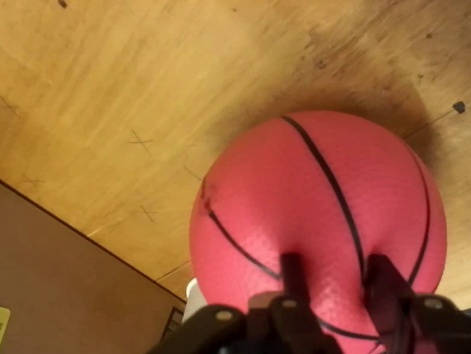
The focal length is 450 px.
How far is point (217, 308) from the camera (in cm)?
12.1
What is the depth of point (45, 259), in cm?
33.6
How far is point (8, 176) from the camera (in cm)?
33.2
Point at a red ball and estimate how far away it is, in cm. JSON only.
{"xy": [318, 190], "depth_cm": 16.4}
